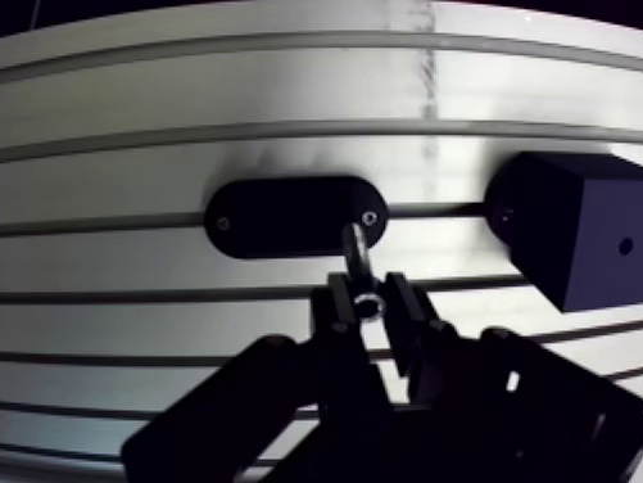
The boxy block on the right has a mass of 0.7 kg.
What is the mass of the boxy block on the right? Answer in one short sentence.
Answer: The boxy block on the right has a mass of 0.7 kg.
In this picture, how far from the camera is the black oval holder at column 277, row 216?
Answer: 27.1 cm.
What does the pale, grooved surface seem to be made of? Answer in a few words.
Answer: Bare metal, probably aluminium
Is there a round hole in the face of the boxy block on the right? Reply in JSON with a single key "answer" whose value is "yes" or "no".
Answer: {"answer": "yes"}
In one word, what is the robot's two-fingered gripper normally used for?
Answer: Grasping
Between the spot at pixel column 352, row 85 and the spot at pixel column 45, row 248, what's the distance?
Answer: 21.5 cm.
